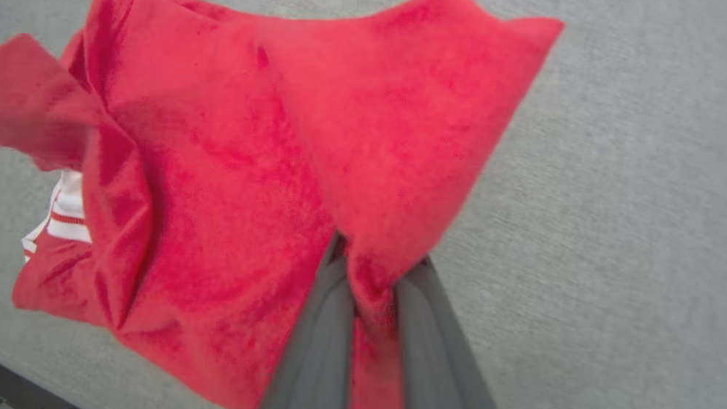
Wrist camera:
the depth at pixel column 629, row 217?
188 millimeters
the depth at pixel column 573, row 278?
182 millimeters
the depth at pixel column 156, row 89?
173 millimeters
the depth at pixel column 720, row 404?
175 millimeters
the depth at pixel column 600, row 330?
179 millimeters
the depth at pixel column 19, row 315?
188 millimeters
